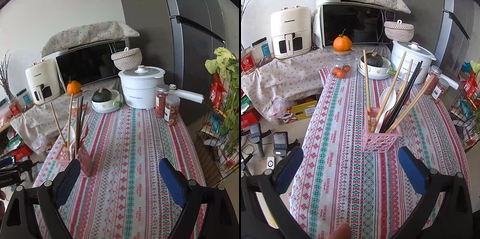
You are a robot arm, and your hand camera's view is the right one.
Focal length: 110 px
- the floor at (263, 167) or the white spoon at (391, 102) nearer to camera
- the white spoon
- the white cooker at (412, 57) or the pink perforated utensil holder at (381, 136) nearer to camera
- the pink perforated utensil holder
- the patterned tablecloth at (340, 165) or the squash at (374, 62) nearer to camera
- the patterned tablecloth
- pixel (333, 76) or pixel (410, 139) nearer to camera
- pixel (410, 139)
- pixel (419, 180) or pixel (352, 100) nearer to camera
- pixel (419, 180)
